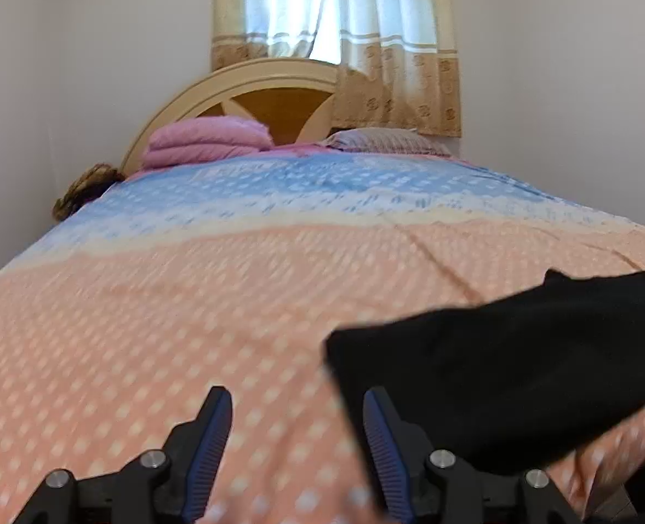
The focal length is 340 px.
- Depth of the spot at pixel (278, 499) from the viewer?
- About 12.9 cm.
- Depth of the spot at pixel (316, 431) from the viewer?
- About 16.8 cm.
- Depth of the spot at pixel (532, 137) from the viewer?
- About 182.0 cm.
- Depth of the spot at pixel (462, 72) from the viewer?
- About 185.2 cm.
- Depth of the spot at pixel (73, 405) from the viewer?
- About 16.5 cm.
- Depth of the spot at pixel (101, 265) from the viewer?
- About 37.7 cm.
